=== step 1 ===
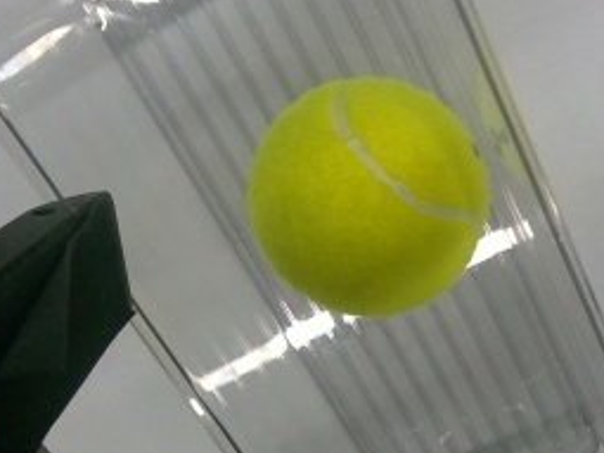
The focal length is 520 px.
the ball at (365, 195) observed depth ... 11.7 centimetres
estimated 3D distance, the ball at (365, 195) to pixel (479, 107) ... 8.0 centimetres
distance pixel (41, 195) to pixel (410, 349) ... 15.1 centimetres
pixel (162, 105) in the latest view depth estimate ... 18.6 centimetres
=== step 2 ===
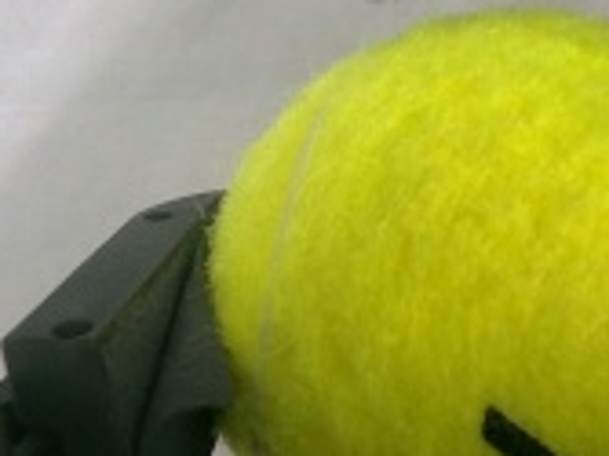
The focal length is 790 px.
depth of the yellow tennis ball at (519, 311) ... 5.5 centimetres
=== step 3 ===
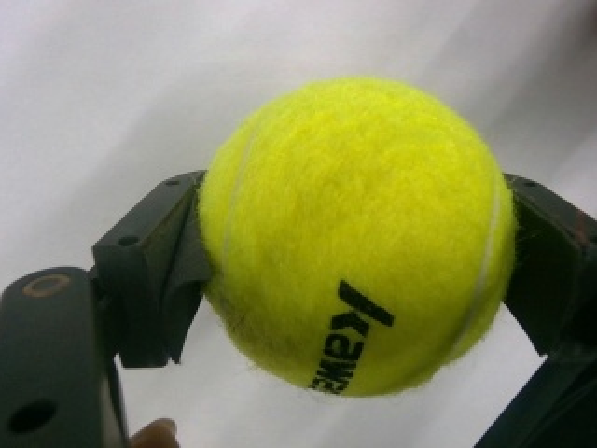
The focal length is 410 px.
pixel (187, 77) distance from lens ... 14.6 centimetres
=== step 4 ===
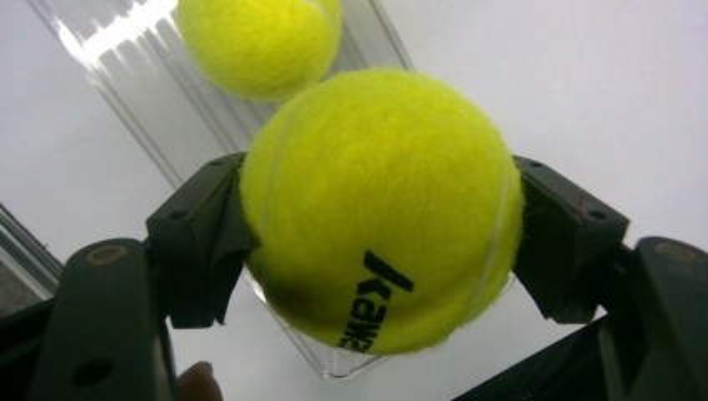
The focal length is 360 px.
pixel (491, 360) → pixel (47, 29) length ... 33.4 centimetres
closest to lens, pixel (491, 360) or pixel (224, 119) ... pixel (224, 119)
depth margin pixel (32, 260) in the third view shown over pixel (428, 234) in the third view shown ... 9.5 centimetres
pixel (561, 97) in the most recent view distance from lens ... 21.4 centimetres
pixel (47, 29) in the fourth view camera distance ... 18.2 centimetres
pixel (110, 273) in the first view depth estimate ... 8.6 centimetres
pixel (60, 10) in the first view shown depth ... 18.2 centimetres
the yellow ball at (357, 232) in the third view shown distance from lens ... 5.7 centimetres
